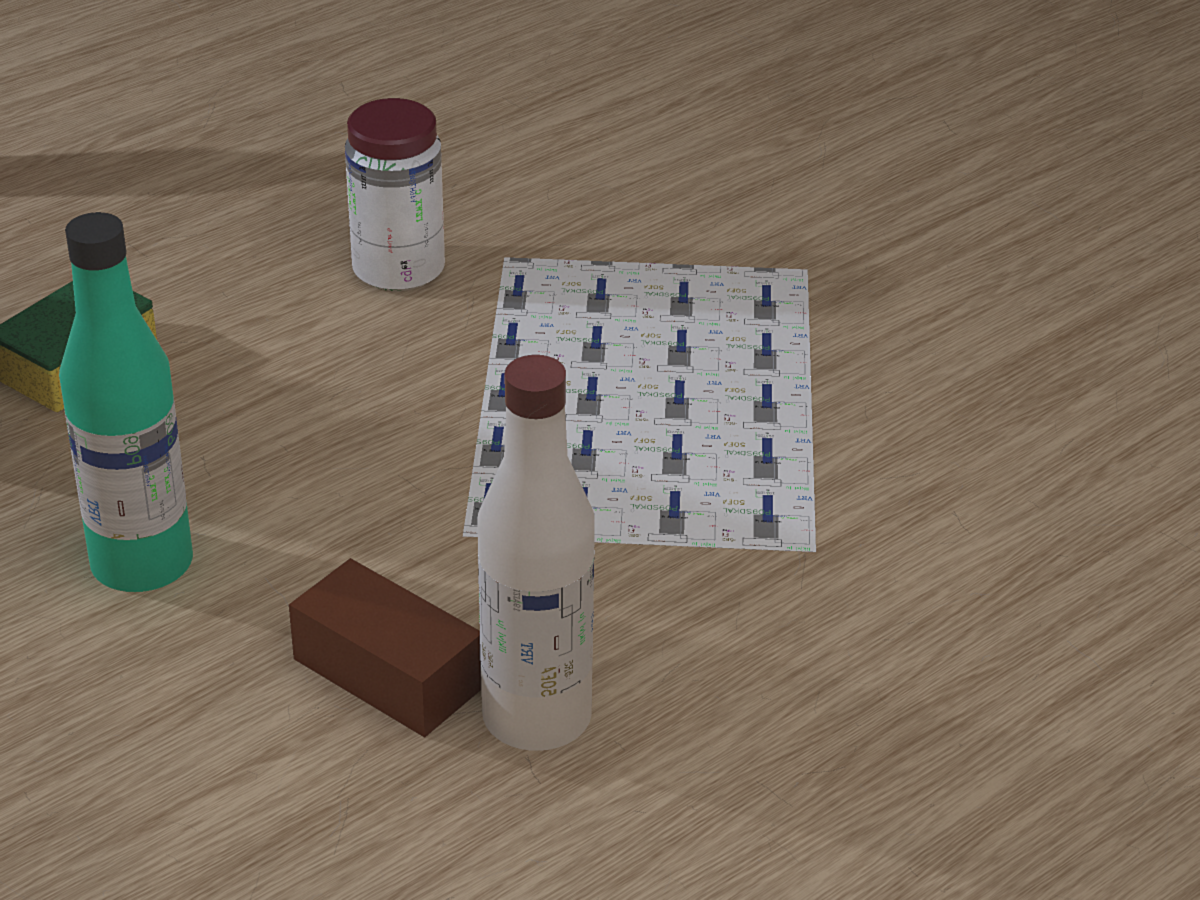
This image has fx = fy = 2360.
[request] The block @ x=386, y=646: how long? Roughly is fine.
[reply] 0.1 m
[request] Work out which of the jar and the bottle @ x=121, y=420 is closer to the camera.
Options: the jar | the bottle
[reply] the bottle
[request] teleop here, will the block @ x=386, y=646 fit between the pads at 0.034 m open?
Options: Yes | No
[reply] No
